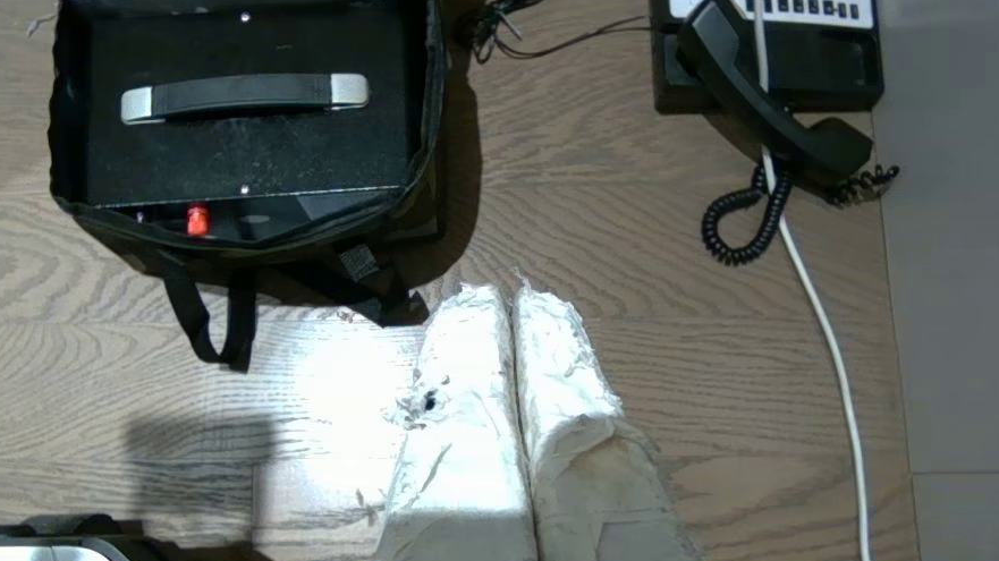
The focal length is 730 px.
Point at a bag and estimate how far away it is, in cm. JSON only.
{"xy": [277, 179], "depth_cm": 58.0}
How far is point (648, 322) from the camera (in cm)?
70.2
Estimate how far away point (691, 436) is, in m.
0.683
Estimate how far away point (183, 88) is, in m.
0.580
